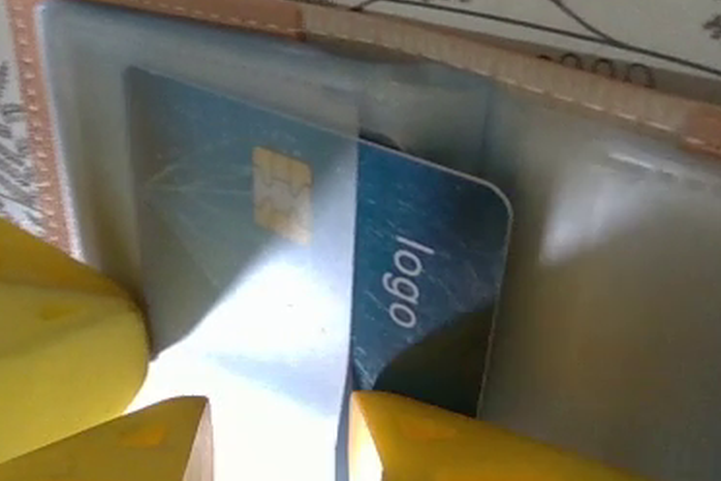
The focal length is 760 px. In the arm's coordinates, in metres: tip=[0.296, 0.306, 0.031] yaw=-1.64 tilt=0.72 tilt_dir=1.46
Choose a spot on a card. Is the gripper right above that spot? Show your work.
Card: pixel (423, 260)
Spot straight below the gripper: (329, 388)
Offset right in the picture: about 0.012 m
Offset up in the picture: about 0.024 m
Picture right, in the arm's axes = (cos(yaw), sin(yaw)) = (cos(-1.64), sin(-1.64)) = (-0.069, -0.998)
Picture up, in the arm's axes = (-sin(yaw), cos(yaw)) = (0.998, -0.069)
Move = offset right * picture right + offset up * picture up = 0.012 * (-0.069, -0.998) + 0.024 * (0.998, -0.069) = (0.023, -0.014) m
New position = tip + move = (0.296, 0.306) + (0.023, -0.014) = (0.319, 0.292) m
Distance to move = sqrt(0.023^2 + (-0.014)^2) = 0.027 m
Lined up (within 0.02 m)? 0.027 >= 0.02, so no
